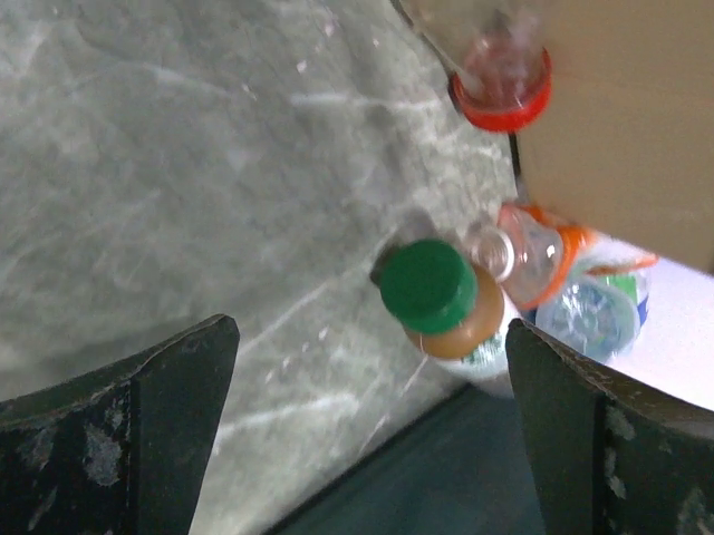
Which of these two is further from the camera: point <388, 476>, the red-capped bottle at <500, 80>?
Point <388, 476> is the more distant one.
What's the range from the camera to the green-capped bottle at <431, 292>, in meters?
0.204 m from the camera.
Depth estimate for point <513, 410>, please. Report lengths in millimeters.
Depth: 321 mm.
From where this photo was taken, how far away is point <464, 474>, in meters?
Its depth is about 0.290 m.
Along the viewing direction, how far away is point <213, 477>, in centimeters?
Somewhere near 19.8 cm.
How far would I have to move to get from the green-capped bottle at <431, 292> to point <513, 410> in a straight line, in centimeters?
~16.4 cm
